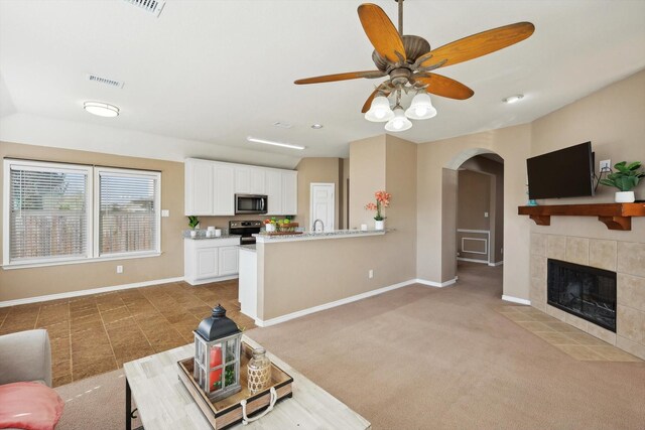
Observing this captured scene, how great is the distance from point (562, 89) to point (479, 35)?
2.58 metres

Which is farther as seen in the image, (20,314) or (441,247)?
(441,247)

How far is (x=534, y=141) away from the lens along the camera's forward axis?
4.17 meters

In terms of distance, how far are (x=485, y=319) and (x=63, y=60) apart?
530 cm

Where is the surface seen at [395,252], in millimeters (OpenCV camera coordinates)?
(1316, 672, 5195)

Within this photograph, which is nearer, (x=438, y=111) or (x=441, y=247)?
(x=438, y=111)

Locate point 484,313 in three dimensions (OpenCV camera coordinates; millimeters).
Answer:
(2206, 1347, 3934)

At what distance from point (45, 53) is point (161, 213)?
11.1 feet

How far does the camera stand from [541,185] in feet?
12.4

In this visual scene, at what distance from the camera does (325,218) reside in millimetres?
7062

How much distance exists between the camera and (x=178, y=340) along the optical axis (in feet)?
10.3

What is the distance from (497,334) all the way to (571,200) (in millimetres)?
1949

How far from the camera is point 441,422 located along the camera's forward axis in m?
1.92

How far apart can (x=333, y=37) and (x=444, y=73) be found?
3.95 feet

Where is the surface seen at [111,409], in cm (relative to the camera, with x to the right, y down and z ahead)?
(-151, 139, 206)

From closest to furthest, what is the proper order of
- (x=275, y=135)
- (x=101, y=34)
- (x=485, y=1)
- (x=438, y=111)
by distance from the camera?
(x=485, y=1)
(x=101, y=34)
(x=438, y=111)
(x=275, y=135)

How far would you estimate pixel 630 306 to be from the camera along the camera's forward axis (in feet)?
9.32

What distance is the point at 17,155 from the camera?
165 inches

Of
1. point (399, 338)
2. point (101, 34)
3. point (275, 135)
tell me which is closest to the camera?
point (101, 34)

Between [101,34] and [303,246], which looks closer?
[101,34]

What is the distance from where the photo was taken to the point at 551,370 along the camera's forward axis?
2555mm

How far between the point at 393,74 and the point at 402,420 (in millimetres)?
2230

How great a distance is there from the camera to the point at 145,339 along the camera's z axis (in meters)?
3.14
